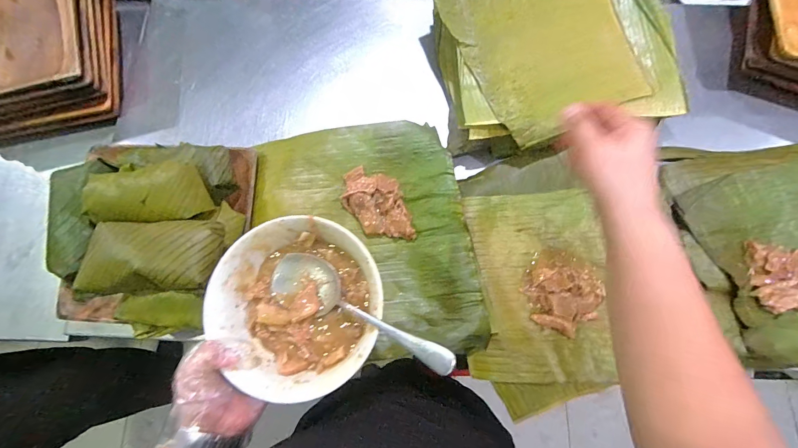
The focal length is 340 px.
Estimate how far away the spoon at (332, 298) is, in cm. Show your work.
Opposite edges: (275, 268), (456, 357)
Physical span parallel to the image plane ≈ 19.2 cm
Span in pixels = √((456 - 275)² + (357 - 268)²) = 202 px
Depth = focal length × physical span / span in pixels = 340 × 19.2 / 202 = 32.3 cm
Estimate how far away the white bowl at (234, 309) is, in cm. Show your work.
Opposite edges: (292, 216), (292, 404)
Physical span parallel to the image plane ≈ 19.0 cm
Span in pixels = 404 - 216 = 188 px
Depth = focal length × physical span / span in pixels = 340 × 19.0 / 188 = 34.4 cm
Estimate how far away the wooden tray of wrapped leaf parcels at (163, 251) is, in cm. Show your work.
Opposite edges: (47, 222), (251, 222)
Physical span parallel to the image plane ≈ 26.1 cm
Span in pixels = 251 - 47 = 204 px
Depth = focal length × physical span / span in pixels = 340 × 26.1 / 204 = 43.5 cm
